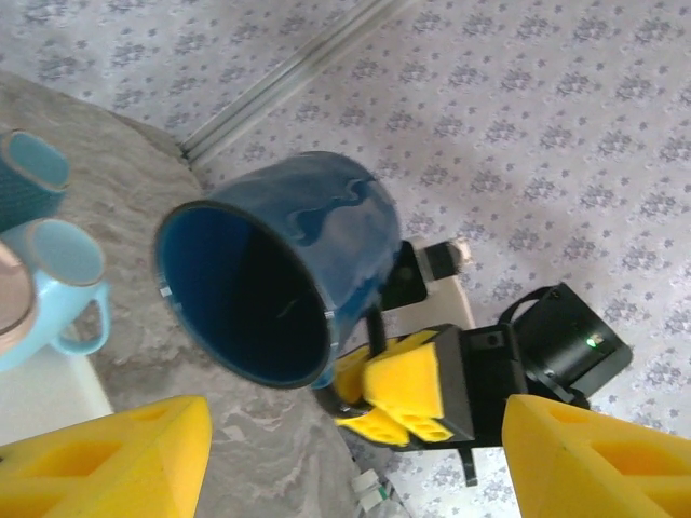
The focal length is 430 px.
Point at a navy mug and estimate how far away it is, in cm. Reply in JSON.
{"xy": [272, 264], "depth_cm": 21.2}
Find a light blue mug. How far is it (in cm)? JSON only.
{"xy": [63, 259], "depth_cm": 28.6}
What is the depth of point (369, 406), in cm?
19.7
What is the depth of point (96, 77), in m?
0.57
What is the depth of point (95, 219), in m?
0.49
